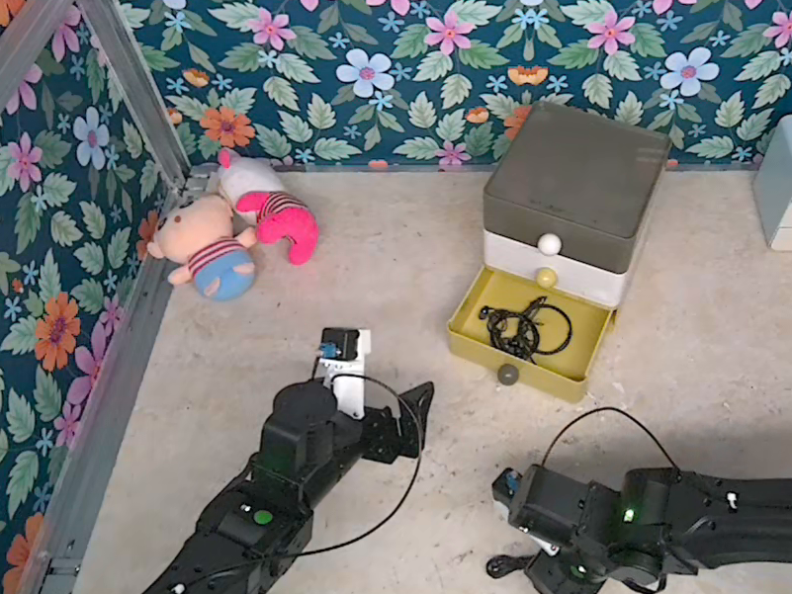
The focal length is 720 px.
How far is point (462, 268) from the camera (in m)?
1.101
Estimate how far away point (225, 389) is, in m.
0.971
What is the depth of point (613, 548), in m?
0.598
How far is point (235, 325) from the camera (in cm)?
104.0
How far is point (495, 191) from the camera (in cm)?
91.3
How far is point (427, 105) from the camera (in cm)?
116.9
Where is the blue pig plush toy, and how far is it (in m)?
(197, 230), 1.053 m
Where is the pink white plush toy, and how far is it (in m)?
(258, 193), 1.067 m
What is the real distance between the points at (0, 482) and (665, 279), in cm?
90.2
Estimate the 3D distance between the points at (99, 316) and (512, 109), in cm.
69.6
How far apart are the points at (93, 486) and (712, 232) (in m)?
0.945
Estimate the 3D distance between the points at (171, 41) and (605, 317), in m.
0.751
